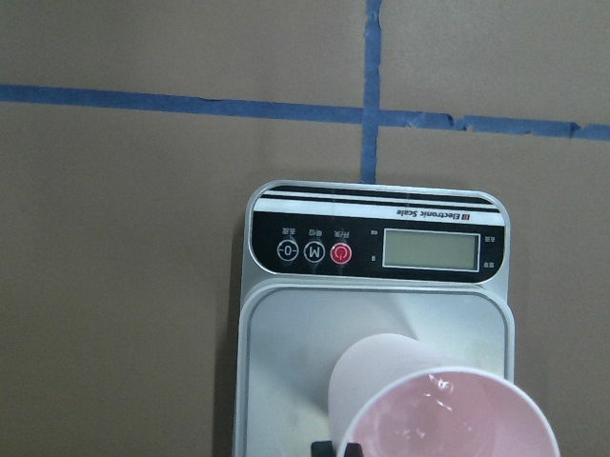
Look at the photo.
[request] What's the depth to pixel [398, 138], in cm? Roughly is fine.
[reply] ~26cm.
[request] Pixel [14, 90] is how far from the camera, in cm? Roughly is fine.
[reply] ~25cm.
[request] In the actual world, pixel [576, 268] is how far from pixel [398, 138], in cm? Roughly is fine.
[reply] ~13cm.
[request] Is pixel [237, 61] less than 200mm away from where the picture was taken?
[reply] No.
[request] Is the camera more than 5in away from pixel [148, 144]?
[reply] Yes.
